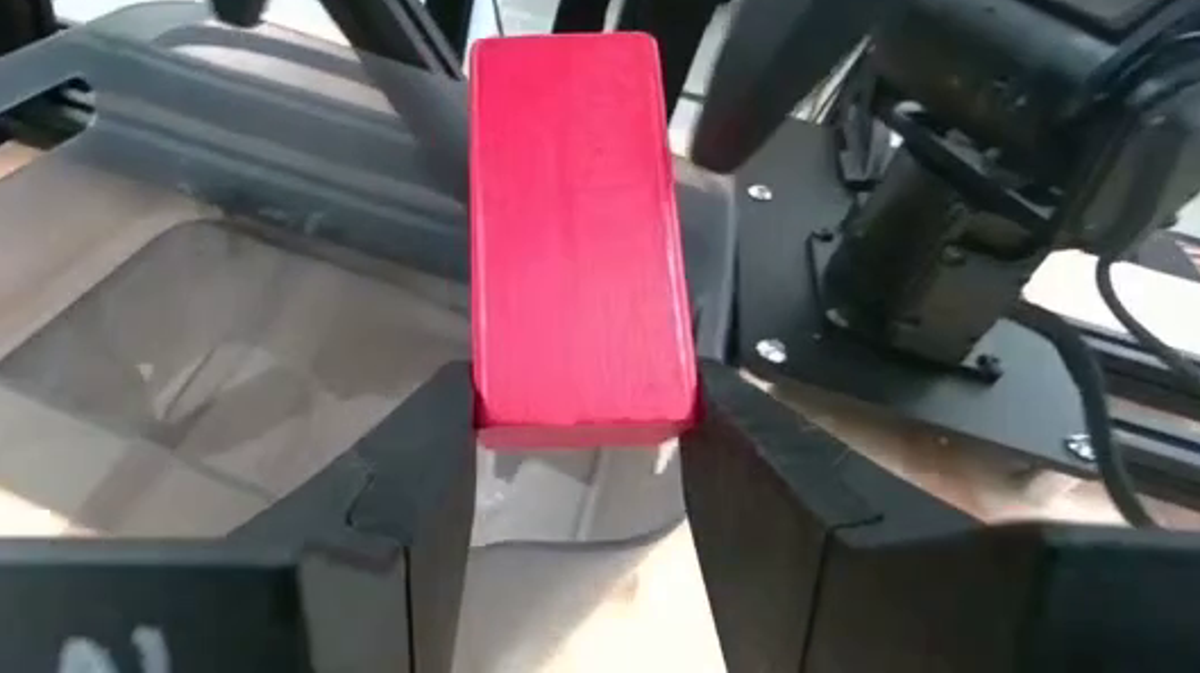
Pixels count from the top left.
**how wide would u say the red block at [581, 236] is
In mm, please.**
28 millimeters.

**quick check: the red block at [581, 236] or the grey bin at [100, 288] closer to cam?**
The red block.

**how far the red block at [581, 236] from the grey bin at [100, 288]
In mm, please.**
201 millimeters.

**how long is the thing, the red block at [581, 236]
In mm, please.**
60 millimeters.

